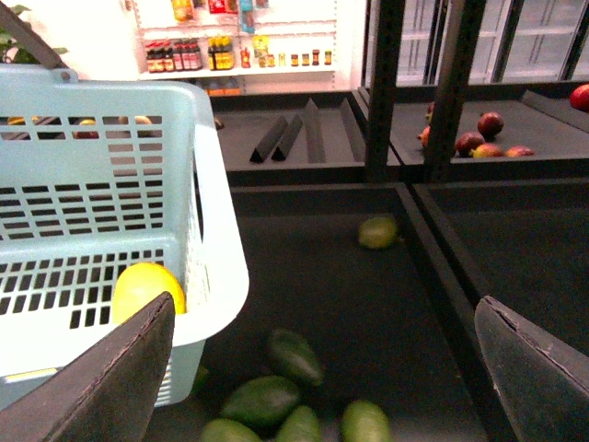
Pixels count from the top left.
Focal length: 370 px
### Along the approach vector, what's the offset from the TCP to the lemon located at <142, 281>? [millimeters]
181 mm

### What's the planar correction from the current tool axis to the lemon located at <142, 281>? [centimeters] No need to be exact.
left: 14 cm, down: 14 cm

